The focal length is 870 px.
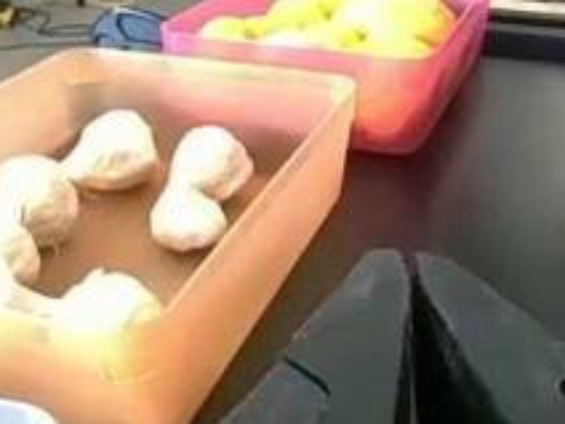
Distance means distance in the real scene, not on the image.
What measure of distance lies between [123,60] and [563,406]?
479 mm

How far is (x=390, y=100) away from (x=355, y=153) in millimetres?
46

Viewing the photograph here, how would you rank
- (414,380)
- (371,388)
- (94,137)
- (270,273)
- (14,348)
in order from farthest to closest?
(94,137), (270,273), (14,348), (414,380), (371,388)

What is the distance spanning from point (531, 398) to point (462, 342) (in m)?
0.012

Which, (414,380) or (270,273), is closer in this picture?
(414,380)

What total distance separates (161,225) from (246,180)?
8.5cm

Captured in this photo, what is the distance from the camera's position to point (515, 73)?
66.7cm

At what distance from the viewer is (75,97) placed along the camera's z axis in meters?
0.530

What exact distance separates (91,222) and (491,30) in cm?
40.1

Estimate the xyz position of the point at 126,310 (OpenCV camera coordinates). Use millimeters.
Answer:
(-59, 37, 338)

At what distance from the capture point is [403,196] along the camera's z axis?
19.33 inches

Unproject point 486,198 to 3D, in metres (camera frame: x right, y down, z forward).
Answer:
(0.116, -0.008, 0.485)

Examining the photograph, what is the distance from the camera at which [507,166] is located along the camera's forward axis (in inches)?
20.58

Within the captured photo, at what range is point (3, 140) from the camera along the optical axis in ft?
1.577

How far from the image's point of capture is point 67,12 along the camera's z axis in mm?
3925

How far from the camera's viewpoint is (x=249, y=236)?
1.176 ft

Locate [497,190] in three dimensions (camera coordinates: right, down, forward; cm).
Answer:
(12.5, -1.3, 49.5)

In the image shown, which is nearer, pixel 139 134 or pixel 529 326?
pixel 529 326

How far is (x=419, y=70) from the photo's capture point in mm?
508

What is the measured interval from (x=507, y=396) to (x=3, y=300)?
0.312m

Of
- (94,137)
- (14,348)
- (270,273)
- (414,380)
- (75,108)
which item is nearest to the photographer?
(414,380)

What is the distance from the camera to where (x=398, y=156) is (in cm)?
53.8

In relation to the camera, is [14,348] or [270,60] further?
[270,60]
